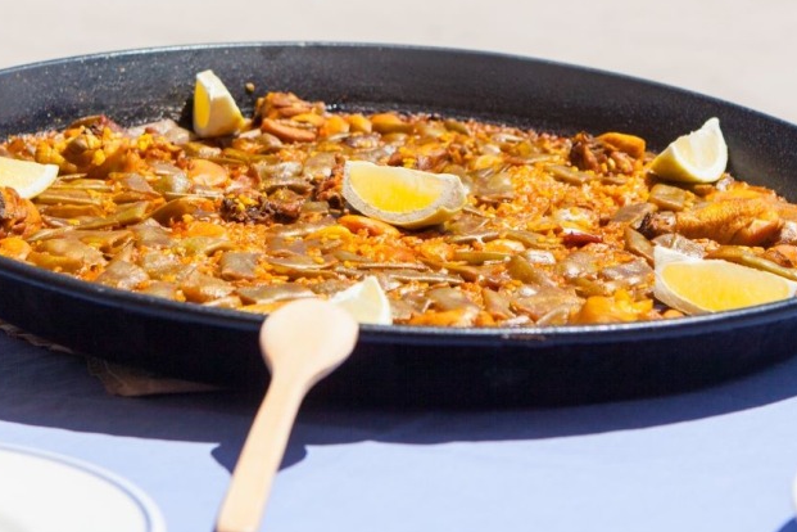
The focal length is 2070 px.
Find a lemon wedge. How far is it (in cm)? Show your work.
Position in the image: (712, 283)
Opposite edges: (653, 276), (795, 293)
Size in pixels = √((795 − 653)² + (293 − 276)²) = 143 px
Actual size ≈ 6.0 cm
Depth = focal length × actual size / size in pixels = 2070 × 6.0 / 143 = 86.9 cm
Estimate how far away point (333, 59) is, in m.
1.268
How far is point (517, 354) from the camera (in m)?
0.779
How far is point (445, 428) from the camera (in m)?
0.808
